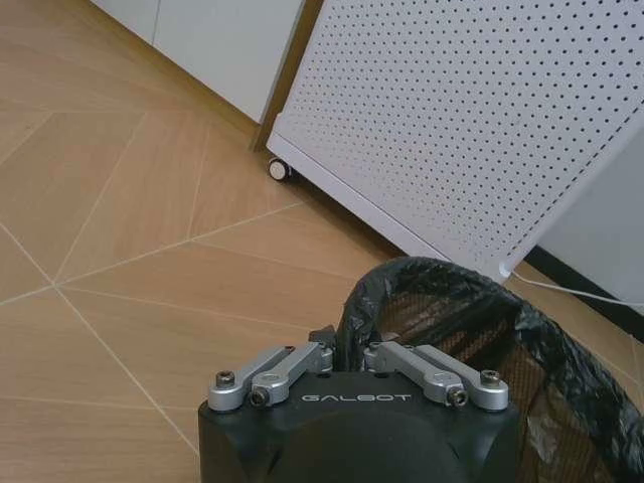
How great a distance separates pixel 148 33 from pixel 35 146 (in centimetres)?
53.4

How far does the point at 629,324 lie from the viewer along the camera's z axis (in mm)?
1050

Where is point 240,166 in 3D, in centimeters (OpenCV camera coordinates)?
(-18.5, -17.9, 88.5)

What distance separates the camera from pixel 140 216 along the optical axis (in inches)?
24.66

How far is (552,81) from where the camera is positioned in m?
0.566

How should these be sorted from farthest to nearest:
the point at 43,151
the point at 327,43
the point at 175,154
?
the point at 175,154 → the point at 327,43 → the point at 43,151

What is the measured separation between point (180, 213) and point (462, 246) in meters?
0.494

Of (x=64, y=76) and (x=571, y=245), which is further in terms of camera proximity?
(x=571, y=245)

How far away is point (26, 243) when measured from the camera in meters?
0.500

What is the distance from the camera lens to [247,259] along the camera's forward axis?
65.6 centimetres

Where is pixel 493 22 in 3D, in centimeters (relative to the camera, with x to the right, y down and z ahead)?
(25.4, -33.4, 58.5)

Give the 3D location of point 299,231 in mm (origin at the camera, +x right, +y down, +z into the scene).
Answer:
(-48, -28, 783)

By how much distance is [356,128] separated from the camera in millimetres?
752

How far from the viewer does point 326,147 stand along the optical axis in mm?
799

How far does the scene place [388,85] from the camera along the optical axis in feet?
2.281

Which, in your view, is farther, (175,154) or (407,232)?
(175,154)

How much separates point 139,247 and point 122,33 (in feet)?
2.791

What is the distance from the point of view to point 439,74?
64.5cm

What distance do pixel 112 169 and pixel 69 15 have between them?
79.0 centimetres

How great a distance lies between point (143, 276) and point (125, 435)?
219 millimetres

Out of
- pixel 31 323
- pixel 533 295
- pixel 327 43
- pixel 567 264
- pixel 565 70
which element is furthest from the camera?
pixel 567 264

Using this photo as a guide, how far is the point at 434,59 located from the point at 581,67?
211 mm

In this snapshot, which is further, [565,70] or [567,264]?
[567,264]
